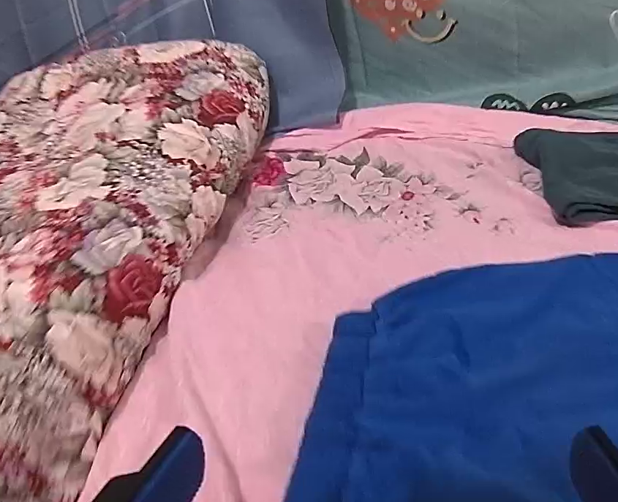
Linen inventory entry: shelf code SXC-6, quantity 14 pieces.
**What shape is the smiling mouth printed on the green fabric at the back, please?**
It is a curved arc that turns up at its ends.

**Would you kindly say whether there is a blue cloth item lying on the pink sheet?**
Yes, a blue cloth item is lying on the pink sheet.

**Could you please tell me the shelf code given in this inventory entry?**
SXC-6

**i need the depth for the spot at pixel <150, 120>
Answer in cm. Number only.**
49.9

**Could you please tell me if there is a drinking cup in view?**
No, there isn't.

